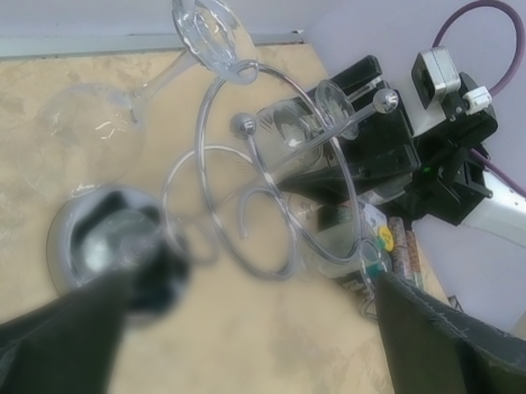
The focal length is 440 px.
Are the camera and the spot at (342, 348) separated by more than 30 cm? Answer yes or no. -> yes
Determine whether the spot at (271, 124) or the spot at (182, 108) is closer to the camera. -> spot at (271, 124)
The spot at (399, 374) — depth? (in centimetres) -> 11.7
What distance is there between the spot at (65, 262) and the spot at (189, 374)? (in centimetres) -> 16.9
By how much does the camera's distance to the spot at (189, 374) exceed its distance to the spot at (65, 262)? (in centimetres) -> 6.6
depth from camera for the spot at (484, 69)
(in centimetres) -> 87.8
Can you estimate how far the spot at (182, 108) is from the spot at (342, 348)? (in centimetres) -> 41.6
